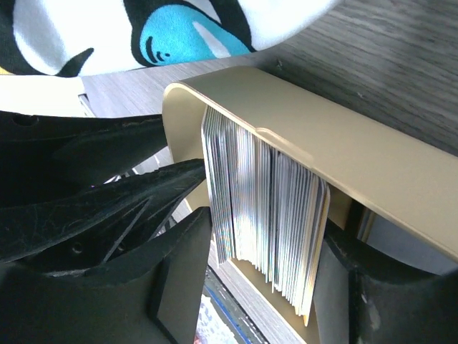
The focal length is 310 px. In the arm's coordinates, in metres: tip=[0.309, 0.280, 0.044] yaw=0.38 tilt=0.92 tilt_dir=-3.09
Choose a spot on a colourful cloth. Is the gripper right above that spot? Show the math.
Colourful cloth: pixel (50, 37)
Spot straight below the gripper: (256, 213)
Gap right in the image ~ 0.003 m
Gap up in the image ~ 0.087 m
Image right, in the arm's axes = (cos(yaw), sin(yaw)) = (cos(0.38), sin(0.38)) = (0.929, 0.371)
Image up, in the arm's axes = (-sin(yaw), cos(yaw)) = (-0.371, 0.929)
Move = gap right * image right + gap up * image up = 0.003 * (0.929, 0.371) + 0.087 * (-0.371, 0.929) = (-0.029, 0.082) m
New position = tip + move = (0.309, 0.280) + (-0.029, 0.082) = (0.280, 0.362) m
Length of the move = sqrt((-0.029)**2 + 0.082**2) = 0.087 m
Lined up (within 0.02 m)? 0.087 >= 0.02, so no
